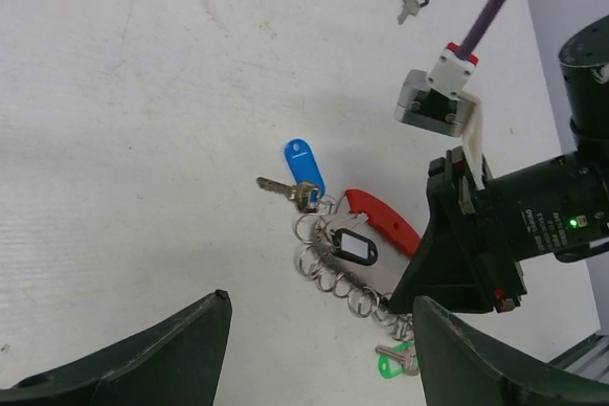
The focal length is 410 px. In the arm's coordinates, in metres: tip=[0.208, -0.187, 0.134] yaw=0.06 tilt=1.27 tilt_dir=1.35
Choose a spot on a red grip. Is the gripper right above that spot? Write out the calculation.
Red grip: at (384, 220)
Going straight down, the gripper lands at: (186, 325)
Gap right in the image ≈ 0.160 m
Gap up in the image ≈ 0.104 m
Image right, in the arm's axes = (cos(yaw), sin(yaw)) = (cos(0.06), sin(0.06)) = (0.998, 0.060)
Image up, in the arm's axes = (-sin(yaw), cos(yaw)) = (-0.060, 0.998)
Move = gap right × image right + gap up × image up = 0.160 × (0.998, 0.060) + 0.104 × (-0.060, 0.998) = (0.153, 0.113) m
Target = tip + move = (0.208, -0.187) + (0.153, 0.113) = (0.361, -0.074) m
Length of the move = √(0.153² + 0.113²) = 0.190 m
Lined up (within 0.02 m)? 0.190 ≥ 0.02, so no
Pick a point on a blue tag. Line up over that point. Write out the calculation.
Blue tag: at (298, 154)
Going straight down, the gripper lands at: (186, 325)
Gap right in the image ≈ 0.068 m
Gap up in the image ≈ 0.133 m
Image right, in the arm's axes = (cos(yaw), sin(yaw)) = (cos(0.06), sin(0.06)) = (0.998, 0.060)
Image up, in the arm's axes = (-sin(yaw), cos(yaw)) = (-0.060, 0.998)
Move = gap right × image right + gap up × image up = 0.068 × (0.998, 0.060) + 0.133 × (-0.060, 0.998) = (0.060, 0.137) m
Target = tip + move = (0.208, -0.187) + (0.060, 0.137) = (0.268, -0.050) m
Length of the move = √(0.060² + 0.137²) = 0.150 m
Lined up before the move (within 0.02 m)? 0.150 ≥ 0.02, so no
